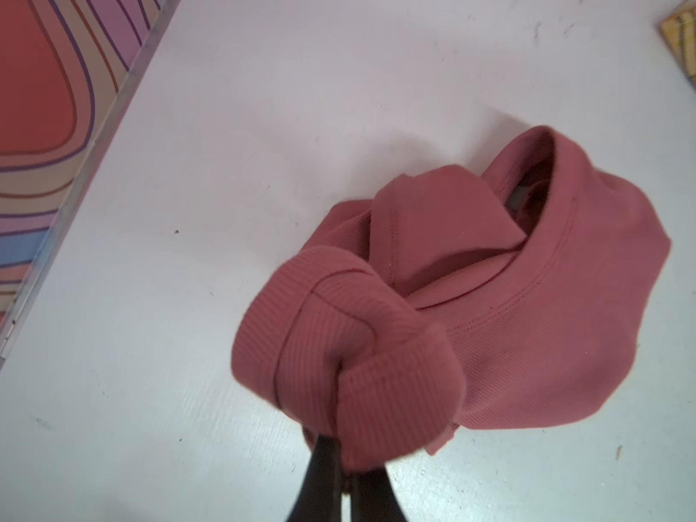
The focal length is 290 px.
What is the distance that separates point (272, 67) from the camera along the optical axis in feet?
0.816

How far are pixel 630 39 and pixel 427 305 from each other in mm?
292

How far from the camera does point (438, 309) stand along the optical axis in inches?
6.50

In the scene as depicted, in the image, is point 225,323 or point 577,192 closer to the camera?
point 577,192

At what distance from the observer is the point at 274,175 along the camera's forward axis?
237 millimetres

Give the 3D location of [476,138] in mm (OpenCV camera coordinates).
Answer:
(105, -94, 240)

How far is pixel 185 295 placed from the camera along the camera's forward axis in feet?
0.741

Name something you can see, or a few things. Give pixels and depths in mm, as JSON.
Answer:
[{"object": "cloth", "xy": [487, 289], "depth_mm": 167}]

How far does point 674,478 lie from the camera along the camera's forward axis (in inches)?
8.29

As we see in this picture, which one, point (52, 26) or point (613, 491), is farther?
point (52, 26)

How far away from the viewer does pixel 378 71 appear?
9.75 inches

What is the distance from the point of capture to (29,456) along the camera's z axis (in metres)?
0.213

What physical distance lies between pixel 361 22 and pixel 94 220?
0.275 m

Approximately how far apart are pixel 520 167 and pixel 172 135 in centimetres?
27.6

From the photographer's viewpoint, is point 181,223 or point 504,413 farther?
point 181,223

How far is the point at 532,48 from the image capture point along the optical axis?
249 mm

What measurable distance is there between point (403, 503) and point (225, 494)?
0.414 feet

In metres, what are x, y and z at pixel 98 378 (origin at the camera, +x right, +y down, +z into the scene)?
(-0.190, 0.083, 0.219)
